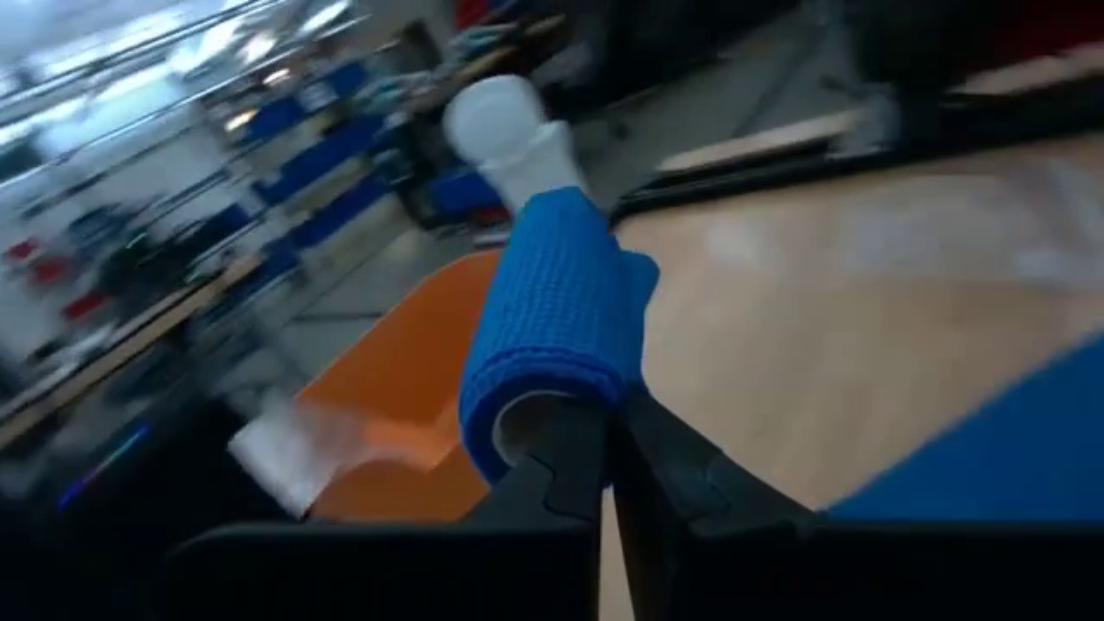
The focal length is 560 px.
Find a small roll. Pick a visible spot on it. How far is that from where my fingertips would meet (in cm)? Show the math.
Where the fingertips would meet: pixel (607, 413), depth ≈ 11.0 cm
Small roll: pixel (558, 345), depth ≈ 9.7 cm
Ahead = object depth − fingertip depth = 9.7 − 11.0 = -1.3 cm
Right of the fingertips ≈ -1.0 cm
Down from the fingertips ≈ -1.4 cm
Straight-line distance = √(ahead² + right² + down²) = √((-1.3)² + (-1.0)² + (-1.4)²) = 2.2 cm
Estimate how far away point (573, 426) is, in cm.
8.2
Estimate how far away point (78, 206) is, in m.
3.585
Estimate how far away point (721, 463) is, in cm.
6.9
